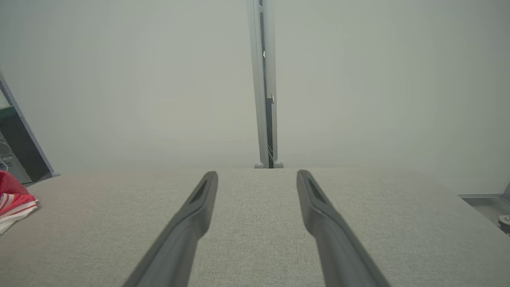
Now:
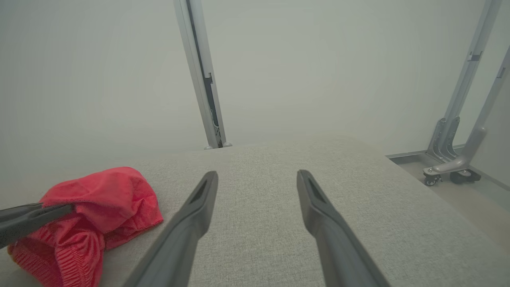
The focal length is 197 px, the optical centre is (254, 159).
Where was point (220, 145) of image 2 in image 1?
[271, 164]
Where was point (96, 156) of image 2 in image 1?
[159, 161]
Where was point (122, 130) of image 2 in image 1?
[185, 141]
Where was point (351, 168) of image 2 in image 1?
[431, 213]
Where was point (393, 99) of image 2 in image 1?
[467, 134]
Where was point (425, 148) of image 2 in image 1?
[501, 192]
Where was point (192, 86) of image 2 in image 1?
[253, 107]
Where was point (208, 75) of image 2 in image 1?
[270, 96]
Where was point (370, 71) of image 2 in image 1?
[443, 102]
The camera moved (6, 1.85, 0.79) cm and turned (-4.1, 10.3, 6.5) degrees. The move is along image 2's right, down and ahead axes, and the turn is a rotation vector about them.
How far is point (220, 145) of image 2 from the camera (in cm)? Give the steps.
Same point in image 1: (271, 164)
Lens distortion: small
With the camera's turn undone = (271, 164) rotated by (4.1, -10.3, -6.5) degrees = (235, 150)
Parallax in x = 235 − 220 = 15 px
Pixels from centre = 235 − 254 = -19 px
Depth = (focal length × move right − pixels from centre × move ahead) / parallax = (197 × 6 − (-19) × 0.79) / 15 = (1182 − (-15.01)) / 15 = 1197.01 / 15 = 79.8 cm
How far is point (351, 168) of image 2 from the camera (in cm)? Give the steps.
Same point in image 1: (431, 213)
Lens distortion: too large to triangulate
Estimated depth ≈ 35.5 cm
